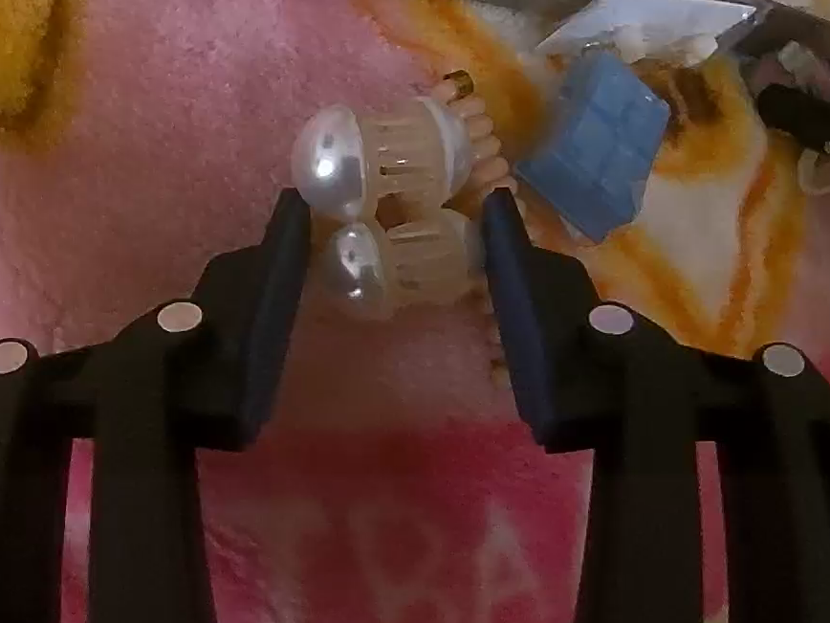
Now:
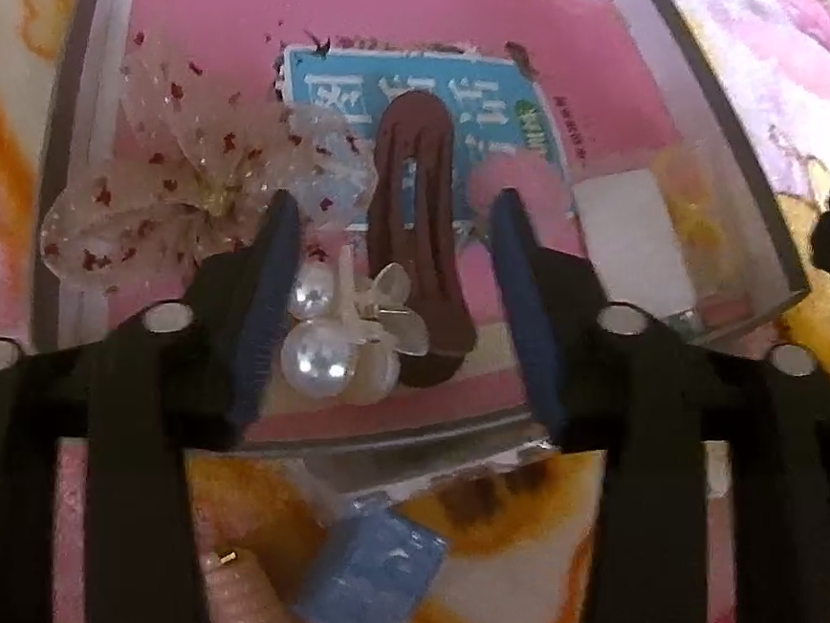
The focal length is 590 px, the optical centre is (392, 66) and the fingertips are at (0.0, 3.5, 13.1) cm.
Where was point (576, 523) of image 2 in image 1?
[744, 173]
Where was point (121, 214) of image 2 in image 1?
out of view
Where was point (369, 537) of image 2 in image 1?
[607, 79]
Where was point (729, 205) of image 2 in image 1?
out of view
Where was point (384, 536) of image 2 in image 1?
[620, 82]
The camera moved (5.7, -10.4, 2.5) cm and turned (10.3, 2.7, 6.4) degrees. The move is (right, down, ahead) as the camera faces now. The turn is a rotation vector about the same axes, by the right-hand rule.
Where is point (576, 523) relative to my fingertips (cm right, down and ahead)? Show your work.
Same point in image 1: (744, 173)
Lens distortion: too large to triangulate
Depth by eye ≈ 15.5 cm
Right of the camera ≈ 6.5 cm
Down from the camera ≈ 16.3 cm
Offset = (right, down, depth) - fingertips = (6.5, 16.3, 15.5) - (0.0, 3.5, 13.1) = (6.5, 12.8, 2.4) cm
Is that point where the fingertips would close? no
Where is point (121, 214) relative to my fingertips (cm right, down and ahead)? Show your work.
Same point in image 1: out of view, so can't triangulate
Depth by eye ≈ 14.6 cm
Right of the camera ≈ -7.4 cm
Down from the camera ≈ 4.1 cm
Offset = (right, down, depth) - fingertips = (-7.4, 4.1, 14.6) - (0.0, 3.5, 13.1) = (-7.4, 0.6, 1.5) cm
Is that point where the fingertips would close? no
